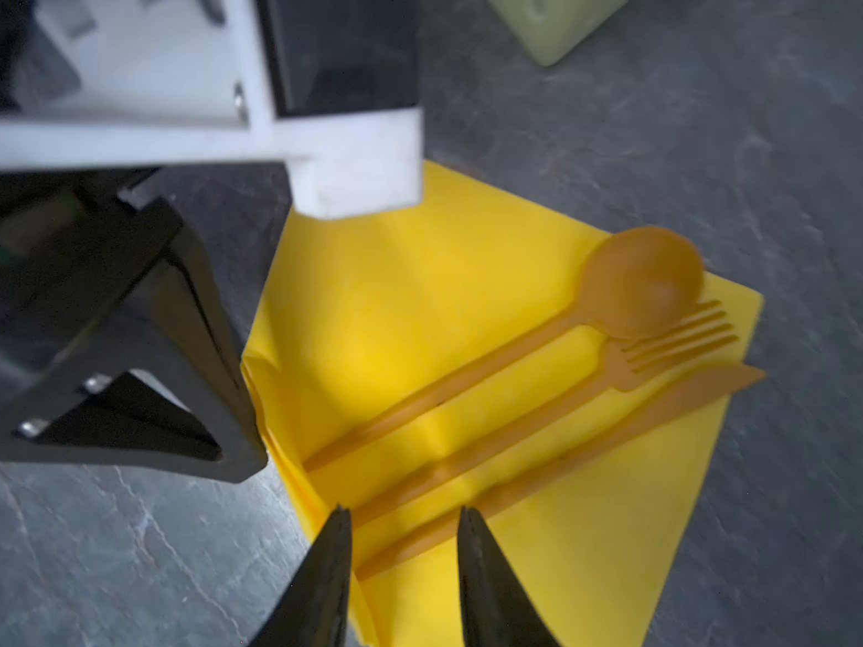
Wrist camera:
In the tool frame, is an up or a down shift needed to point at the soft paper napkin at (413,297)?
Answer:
It's up.
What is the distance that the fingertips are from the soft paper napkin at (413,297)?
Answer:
Close to 8.9 cm.
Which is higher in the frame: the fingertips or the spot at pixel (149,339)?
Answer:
The spot at pixel (149,339) is higher in the frame.
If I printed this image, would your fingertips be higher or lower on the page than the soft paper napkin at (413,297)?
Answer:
The fingertips are lower in the image.
